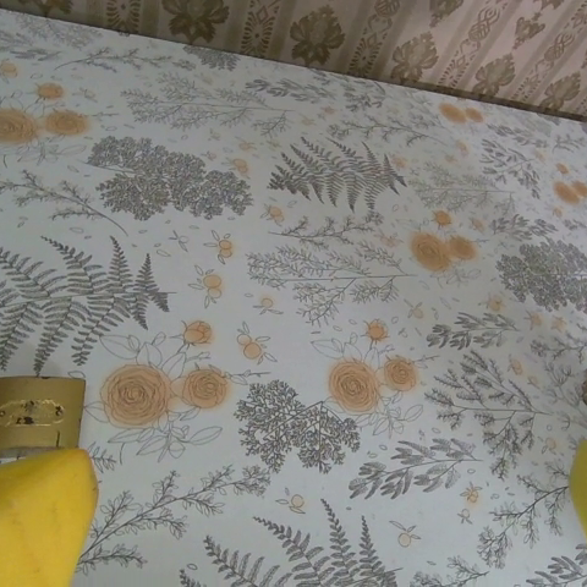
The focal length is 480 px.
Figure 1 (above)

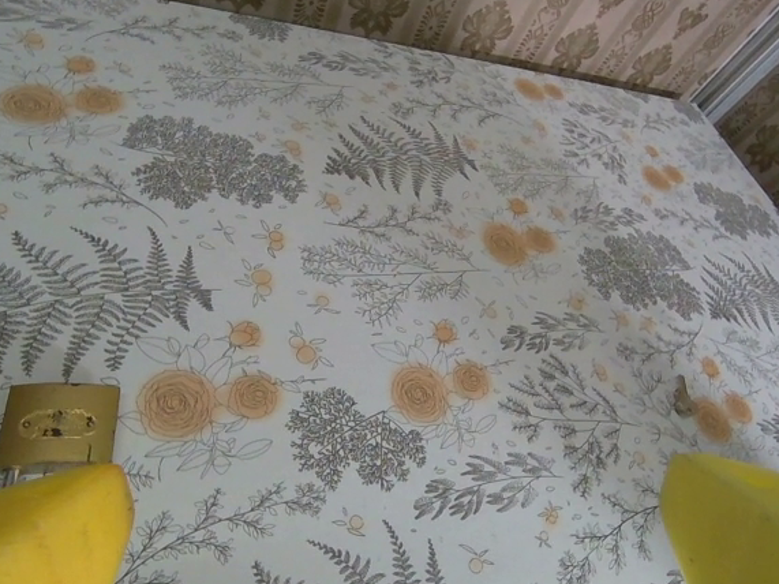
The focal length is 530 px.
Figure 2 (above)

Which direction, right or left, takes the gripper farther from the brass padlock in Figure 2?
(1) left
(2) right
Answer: (2)
